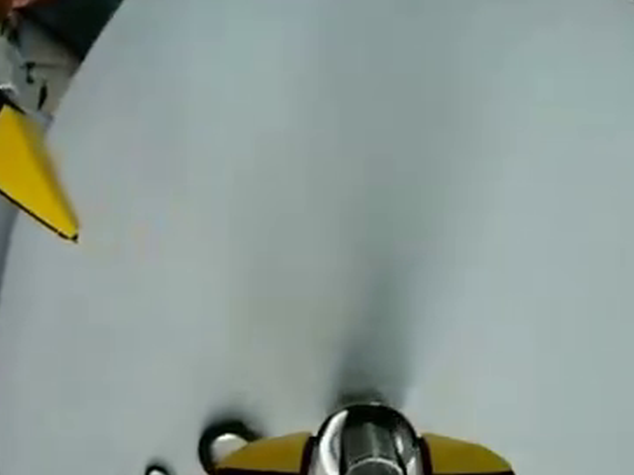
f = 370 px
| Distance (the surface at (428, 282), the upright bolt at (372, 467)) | 88 mm. |
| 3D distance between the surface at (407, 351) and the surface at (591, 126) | 168 mm. |
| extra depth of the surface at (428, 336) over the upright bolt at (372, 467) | 64 mm. |
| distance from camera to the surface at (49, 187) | 96 mm. |
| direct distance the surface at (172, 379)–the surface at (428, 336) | 118 mm. |
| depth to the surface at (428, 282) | 154 mm. |
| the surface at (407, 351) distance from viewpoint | 148 mm. |
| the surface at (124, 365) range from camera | 156 mm. |
